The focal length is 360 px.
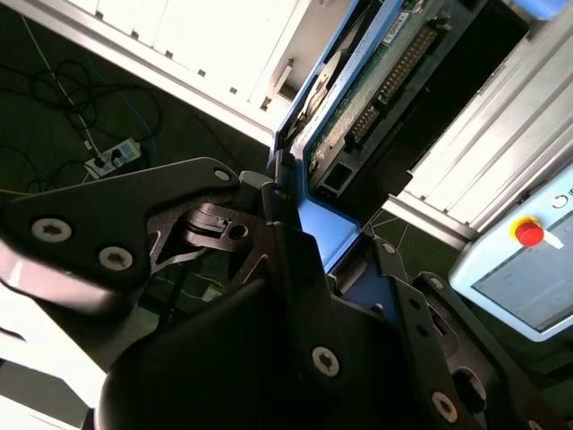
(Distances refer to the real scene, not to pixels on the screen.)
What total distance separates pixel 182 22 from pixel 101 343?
1.281 ft

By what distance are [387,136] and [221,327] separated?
0.279 feet

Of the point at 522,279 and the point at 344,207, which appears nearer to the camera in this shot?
the point at 344,207

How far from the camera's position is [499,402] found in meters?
0.09

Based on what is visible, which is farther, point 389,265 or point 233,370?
point 389,265

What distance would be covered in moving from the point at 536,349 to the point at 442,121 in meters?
2.24

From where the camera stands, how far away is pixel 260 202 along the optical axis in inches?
4.52

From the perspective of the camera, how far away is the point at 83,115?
1270 millimetres

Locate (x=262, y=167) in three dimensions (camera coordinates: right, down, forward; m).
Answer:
(-0.086, -0.174, 1.362)

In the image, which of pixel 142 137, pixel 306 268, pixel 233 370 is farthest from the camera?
pixel 142 137

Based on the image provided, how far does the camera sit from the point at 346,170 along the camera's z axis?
0.13m

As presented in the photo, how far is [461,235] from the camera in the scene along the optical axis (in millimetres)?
500

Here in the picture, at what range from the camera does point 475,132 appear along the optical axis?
42.1cm

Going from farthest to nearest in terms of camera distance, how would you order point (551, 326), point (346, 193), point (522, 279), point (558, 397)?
point (558, 397) → point (551, 326) → point (522, 279) → point (346, 193)

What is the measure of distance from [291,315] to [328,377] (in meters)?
0.01

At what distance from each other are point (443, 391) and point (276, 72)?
373 millimetres

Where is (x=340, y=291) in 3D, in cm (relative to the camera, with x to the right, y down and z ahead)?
(2.0, 2.8, 12.7)

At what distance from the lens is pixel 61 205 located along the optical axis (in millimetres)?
72

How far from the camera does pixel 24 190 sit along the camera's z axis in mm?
1435

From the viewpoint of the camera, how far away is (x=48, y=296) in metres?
0.07

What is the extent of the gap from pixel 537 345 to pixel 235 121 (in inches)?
82.01

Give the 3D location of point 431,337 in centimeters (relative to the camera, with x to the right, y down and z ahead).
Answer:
(3.7, 3.1, 8.8)
